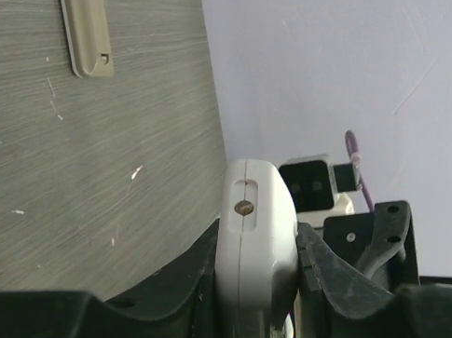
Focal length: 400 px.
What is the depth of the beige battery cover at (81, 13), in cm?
38.0
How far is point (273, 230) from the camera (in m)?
0.100
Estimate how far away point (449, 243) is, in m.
0.748
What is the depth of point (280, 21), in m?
0.673
